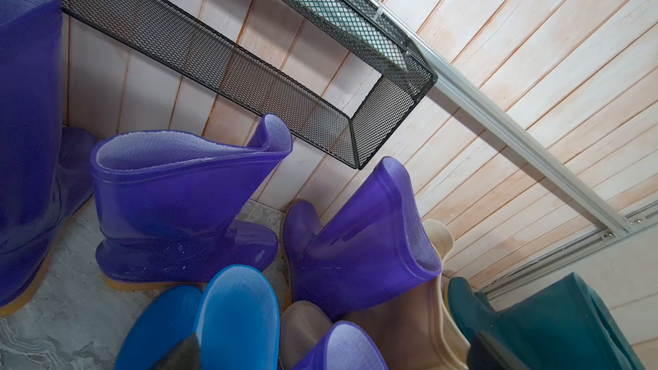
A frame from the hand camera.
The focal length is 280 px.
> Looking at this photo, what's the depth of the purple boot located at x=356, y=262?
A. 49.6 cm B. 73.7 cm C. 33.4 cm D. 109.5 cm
C. 33.4 cm
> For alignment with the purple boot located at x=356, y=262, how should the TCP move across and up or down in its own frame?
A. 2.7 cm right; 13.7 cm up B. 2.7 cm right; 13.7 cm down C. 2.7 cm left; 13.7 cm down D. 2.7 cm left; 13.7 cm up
B. 2.7 cm right; 13.7 cm down
